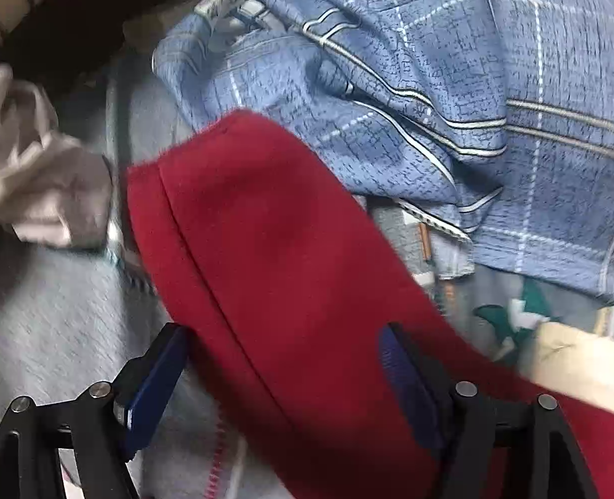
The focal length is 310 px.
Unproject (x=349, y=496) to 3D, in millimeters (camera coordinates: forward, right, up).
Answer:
(99, 21, -104)

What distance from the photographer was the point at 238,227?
5.47 inches

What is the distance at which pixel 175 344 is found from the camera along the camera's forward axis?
102 millimetres

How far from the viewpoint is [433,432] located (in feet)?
0.223

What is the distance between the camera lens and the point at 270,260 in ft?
0.453

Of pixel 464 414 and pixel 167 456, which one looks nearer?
pixel 464 414

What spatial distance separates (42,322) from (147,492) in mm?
95

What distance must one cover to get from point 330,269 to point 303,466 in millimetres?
90

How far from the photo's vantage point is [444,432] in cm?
6.5

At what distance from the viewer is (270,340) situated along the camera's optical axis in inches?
4.94

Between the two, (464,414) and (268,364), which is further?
(268,364)

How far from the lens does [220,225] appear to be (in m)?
0.137

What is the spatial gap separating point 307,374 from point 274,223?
70 mm

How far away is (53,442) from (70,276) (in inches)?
3.43

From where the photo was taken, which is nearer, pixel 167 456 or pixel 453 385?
pixel 453 385

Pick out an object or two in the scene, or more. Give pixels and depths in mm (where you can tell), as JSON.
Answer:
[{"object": "cuff", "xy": [218, 15]}, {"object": "grey blanket", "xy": [27, 329], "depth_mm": 97}]

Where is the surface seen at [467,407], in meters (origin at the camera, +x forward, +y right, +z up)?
(0.069, 0.045, -0.043)

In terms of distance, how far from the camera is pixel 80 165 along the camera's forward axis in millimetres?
120
